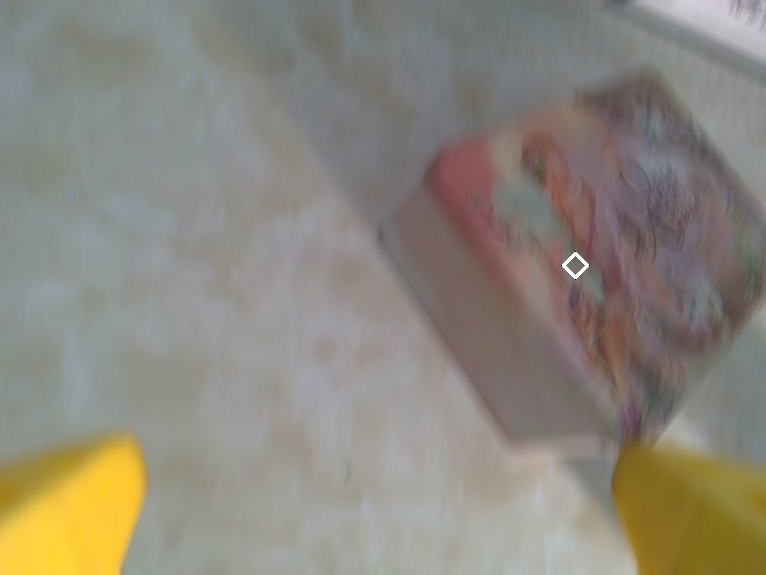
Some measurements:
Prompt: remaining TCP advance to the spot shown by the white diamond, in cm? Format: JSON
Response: {"answer_cm": 16.0}

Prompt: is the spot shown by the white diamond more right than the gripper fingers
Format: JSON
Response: {"answer": true}

